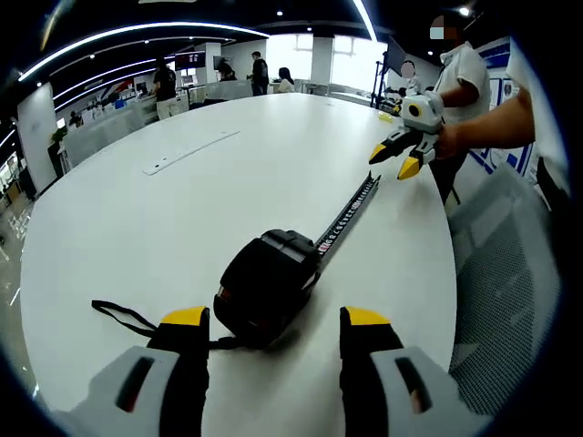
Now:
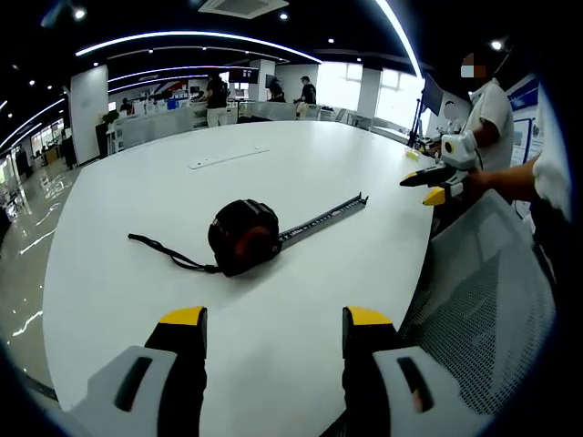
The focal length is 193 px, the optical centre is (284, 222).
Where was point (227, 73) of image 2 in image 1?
[172, 62]
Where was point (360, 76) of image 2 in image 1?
[311, 46]
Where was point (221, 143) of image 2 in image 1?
[178, 134]
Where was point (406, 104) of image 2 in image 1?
[362, 67]
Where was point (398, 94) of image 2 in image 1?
[353, 58]
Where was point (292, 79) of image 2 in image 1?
[242, 57]
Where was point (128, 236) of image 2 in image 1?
[93, 303]
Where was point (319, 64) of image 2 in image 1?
[267, 38]
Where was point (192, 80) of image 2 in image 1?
[138, 77]
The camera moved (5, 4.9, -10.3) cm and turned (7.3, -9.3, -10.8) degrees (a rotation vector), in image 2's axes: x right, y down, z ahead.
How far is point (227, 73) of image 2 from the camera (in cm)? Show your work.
Same point in image 1: (172, 62)
Lens distortion: too large to triangulate
Estimated depth ≈ 290.2 cm
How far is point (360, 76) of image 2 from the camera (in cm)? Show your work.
Same point in image 1: (311, 46)
Lens distortion: too large to triangulate
Estimated depth ≈ 440.3 cm
